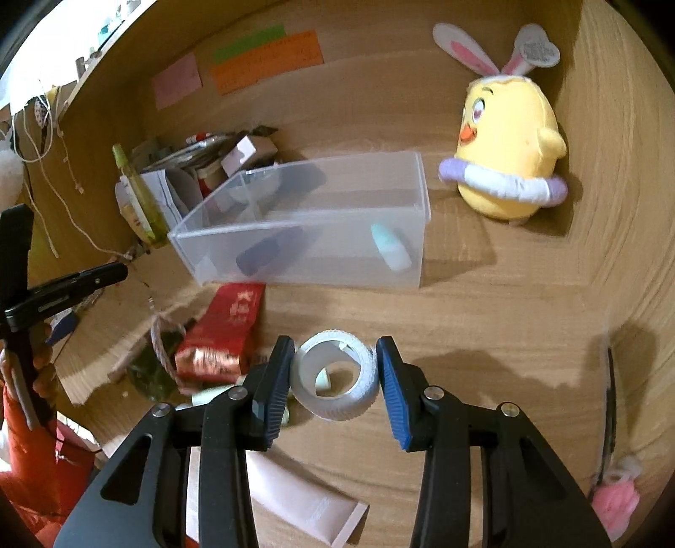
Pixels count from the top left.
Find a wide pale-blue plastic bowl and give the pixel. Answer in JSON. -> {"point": null}
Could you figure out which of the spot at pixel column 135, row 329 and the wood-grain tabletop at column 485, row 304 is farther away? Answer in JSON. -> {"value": "spot at pixel column 135, row 329"}
